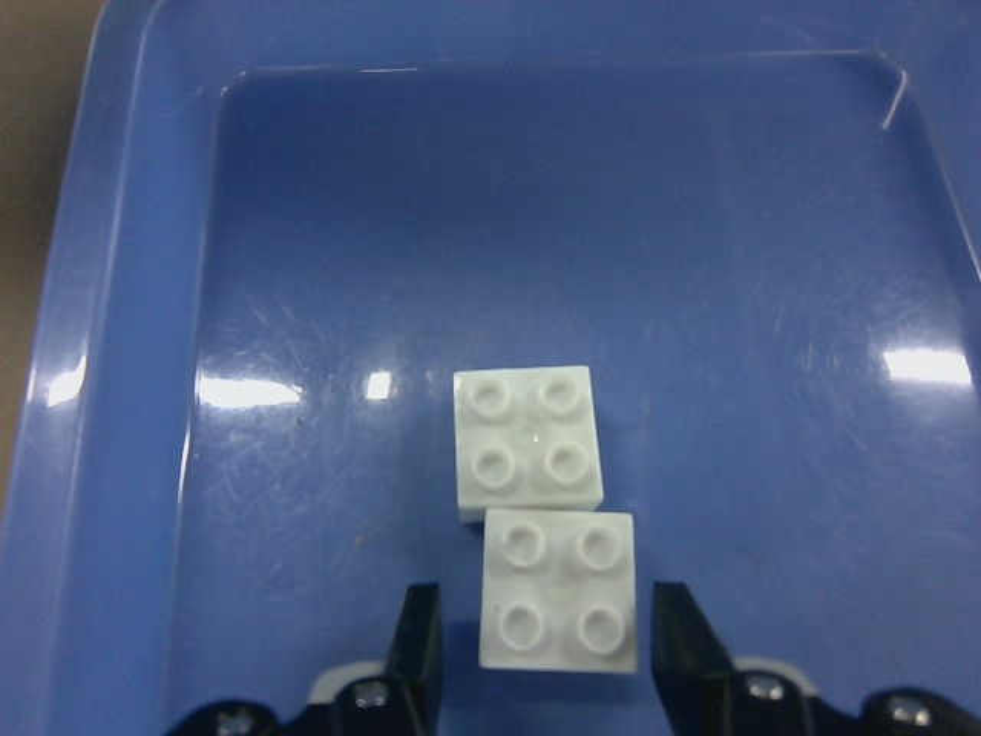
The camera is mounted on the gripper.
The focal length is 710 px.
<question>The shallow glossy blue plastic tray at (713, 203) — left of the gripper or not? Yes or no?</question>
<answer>no</answer>
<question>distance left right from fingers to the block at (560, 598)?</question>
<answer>right 0.2cm</answer>
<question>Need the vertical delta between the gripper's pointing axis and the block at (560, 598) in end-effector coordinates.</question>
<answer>up 1.1cm</answer>
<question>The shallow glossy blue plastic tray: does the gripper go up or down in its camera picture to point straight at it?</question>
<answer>up</answer>
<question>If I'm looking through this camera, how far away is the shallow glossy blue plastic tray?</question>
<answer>approximately 21.0cm</answer>
